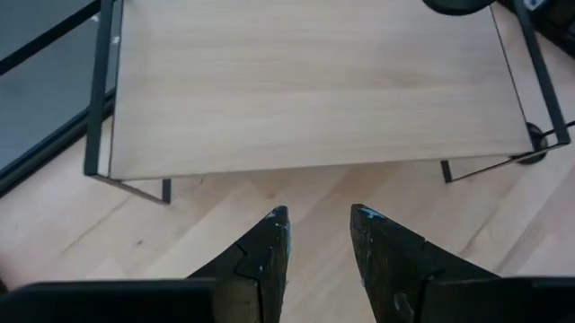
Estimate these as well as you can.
Input: Is the black frame rail at (x=560, y=129) located at the right of the gripper, in this picture?
Output: yes
Input: what's the forward distance to the black frame rail at (x=560, y=129) from the fingertips along the approach axis
(Unit: centimetres) Tell me briefly.
Output: About 15.5 cm along the axis.
